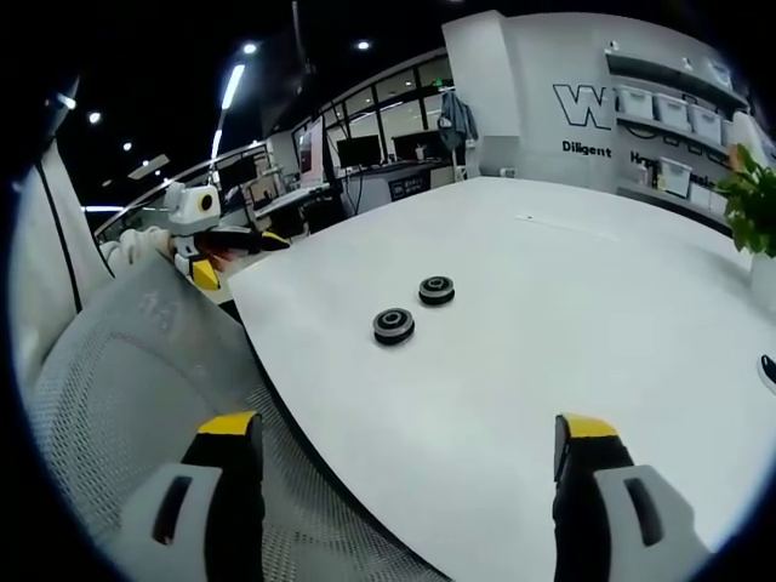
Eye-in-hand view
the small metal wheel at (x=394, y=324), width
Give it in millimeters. 40 millimeters
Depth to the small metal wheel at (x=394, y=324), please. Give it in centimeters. 25.6 centimeters
